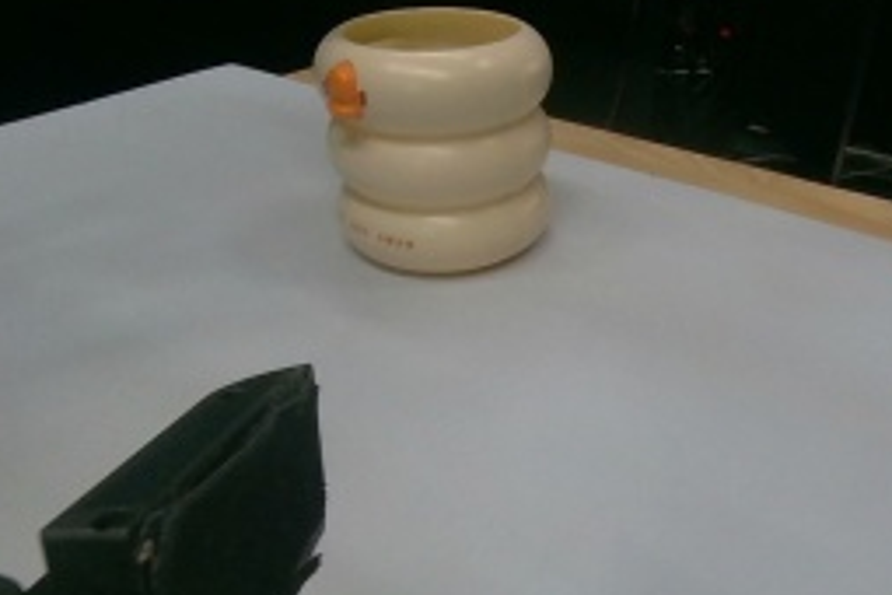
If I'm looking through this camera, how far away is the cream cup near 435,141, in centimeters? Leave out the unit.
31.3
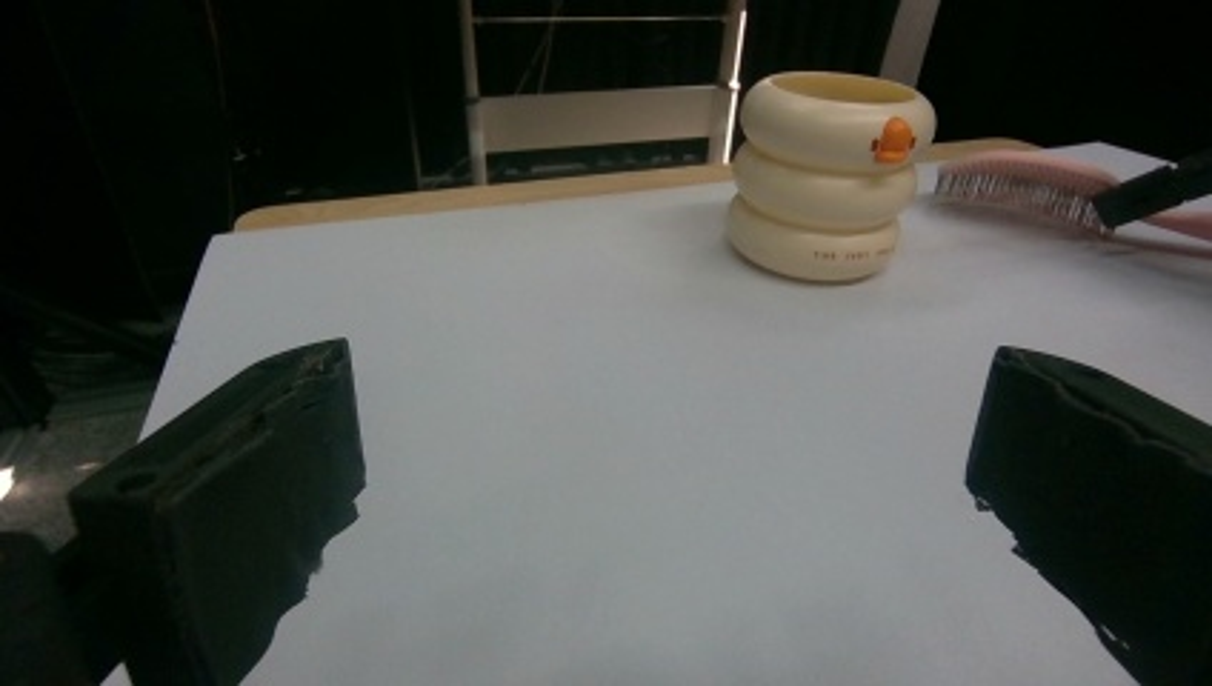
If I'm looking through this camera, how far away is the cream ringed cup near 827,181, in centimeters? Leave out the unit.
32.3
